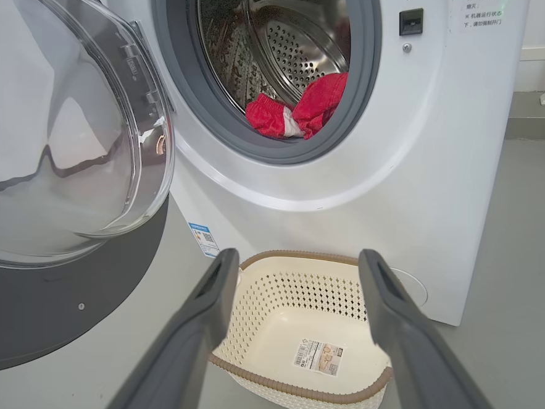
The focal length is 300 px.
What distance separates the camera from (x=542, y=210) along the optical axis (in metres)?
0.645

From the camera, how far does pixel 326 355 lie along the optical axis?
19.57 inches

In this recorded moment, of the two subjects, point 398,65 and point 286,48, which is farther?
point 286,48

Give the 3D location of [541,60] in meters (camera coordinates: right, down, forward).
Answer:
(0.801, -0.429, 0.845)

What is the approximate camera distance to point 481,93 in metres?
0.268

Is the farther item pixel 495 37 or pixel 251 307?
pixel 251 307

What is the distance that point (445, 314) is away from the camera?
465mm

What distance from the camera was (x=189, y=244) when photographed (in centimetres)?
86.8

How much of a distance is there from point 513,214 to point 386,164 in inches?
19.64

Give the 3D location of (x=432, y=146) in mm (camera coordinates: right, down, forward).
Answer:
(174, -63, 321)

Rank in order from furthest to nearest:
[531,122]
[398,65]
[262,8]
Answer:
[531,122]
[262,8]
[398,65]

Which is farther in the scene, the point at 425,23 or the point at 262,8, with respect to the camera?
the point at 262,8

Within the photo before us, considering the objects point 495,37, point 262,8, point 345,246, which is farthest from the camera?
point 262,8

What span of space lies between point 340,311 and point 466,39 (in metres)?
0.457

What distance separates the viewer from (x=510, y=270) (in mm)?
549

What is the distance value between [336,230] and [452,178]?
193mm

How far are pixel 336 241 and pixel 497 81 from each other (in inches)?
12.16

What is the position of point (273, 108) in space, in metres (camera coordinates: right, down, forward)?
(0.002, -0.161, 0.511)

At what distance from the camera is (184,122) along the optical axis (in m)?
0.528

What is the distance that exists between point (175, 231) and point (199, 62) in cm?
56.4

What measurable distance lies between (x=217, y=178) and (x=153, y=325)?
0.352 meters

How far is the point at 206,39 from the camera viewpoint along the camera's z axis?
20.09 inches

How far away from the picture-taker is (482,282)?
21.40 inches
